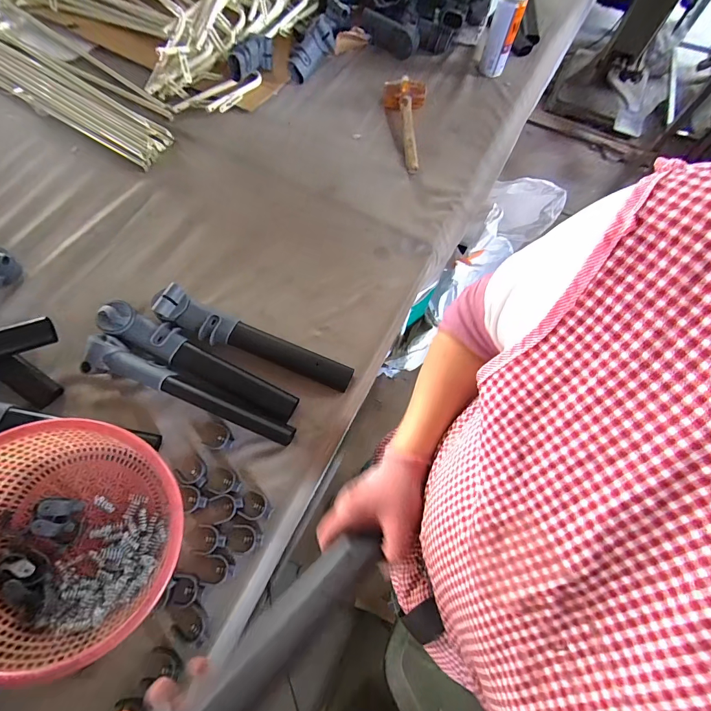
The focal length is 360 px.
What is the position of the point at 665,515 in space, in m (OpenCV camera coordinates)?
(0.141, 0.073, 0.164)

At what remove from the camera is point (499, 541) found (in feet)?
0.711

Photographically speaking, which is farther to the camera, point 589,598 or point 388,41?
point 388,41

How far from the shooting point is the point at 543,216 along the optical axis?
41.14 inches

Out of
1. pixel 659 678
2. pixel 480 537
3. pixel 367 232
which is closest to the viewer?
pixel 659 678

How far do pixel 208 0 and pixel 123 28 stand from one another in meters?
0.243

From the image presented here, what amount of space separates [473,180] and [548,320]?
76.7 cm

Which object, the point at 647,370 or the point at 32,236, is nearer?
the point at 647,370

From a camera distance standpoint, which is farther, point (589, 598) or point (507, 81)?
point (507, 81)

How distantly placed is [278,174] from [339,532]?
756 mm

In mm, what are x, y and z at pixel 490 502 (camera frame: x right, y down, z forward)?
(83, 90, 221)

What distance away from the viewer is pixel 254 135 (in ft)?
2.776

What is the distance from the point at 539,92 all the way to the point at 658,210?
45.67 inches

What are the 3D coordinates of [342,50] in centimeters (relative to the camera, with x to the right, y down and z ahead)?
(-3.4, -82.6, 97.6)

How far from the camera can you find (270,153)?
0.828 meters

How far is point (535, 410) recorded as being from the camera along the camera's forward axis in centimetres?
21.0

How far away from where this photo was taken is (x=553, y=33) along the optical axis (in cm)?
114.1

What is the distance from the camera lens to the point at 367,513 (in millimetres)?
382

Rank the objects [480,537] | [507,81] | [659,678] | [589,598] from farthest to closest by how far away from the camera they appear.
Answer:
[507,81], [480,537], [589,598], [659,678]

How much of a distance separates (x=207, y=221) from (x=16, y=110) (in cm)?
60.9

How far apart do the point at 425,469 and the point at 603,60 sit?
9.065 feet

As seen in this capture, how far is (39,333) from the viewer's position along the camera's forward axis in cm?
61.9

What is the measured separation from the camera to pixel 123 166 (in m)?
0.850
